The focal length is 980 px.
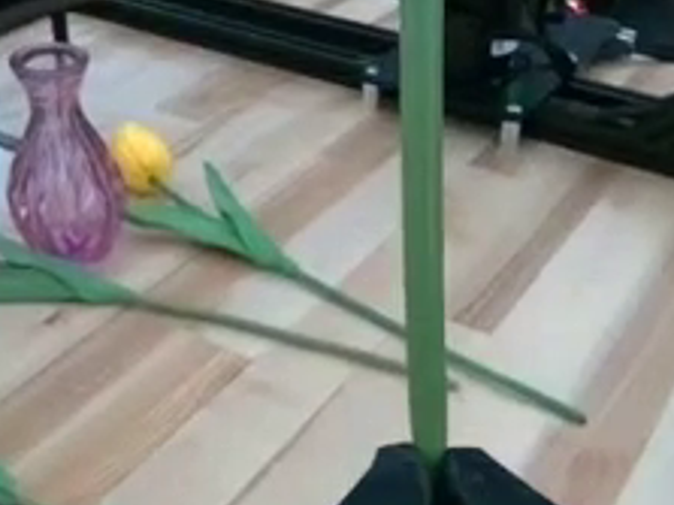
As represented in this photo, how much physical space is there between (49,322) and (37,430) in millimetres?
79

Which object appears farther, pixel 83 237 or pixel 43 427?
pixel 83 237

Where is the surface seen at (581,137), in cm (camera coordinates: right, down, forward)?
(16.3, -7.5, 65.5)

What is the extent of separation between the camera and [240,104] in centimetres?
70.5

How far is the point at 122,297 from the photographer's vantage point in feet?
1.657

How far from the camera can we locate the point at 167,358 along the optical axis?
469mm

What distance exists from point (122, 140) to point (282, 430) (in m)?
0.234

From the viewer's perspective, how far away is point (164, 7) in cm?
82.4

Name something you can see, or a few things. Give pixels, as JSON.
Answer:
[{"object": "green stem", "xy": [427, 421]}]

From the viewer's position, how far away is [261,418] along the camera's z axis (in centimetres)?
43.5

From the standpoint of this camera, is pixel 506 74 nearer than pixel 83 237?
No

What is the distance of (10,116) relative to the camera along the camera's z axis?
0.678 meters

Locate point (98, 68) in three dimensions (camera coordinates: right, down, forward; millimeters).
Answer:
(-179, -137, 749)

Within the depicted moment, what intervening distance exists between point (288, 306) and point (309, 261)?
44mm

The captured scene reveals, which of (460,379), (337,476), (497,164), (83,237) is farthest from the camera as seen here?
(497,164)

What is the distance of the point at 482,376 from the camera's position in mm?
464

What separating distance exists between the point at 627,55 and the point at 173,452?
1.753 ft

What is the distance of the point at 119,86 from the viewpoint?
724mm
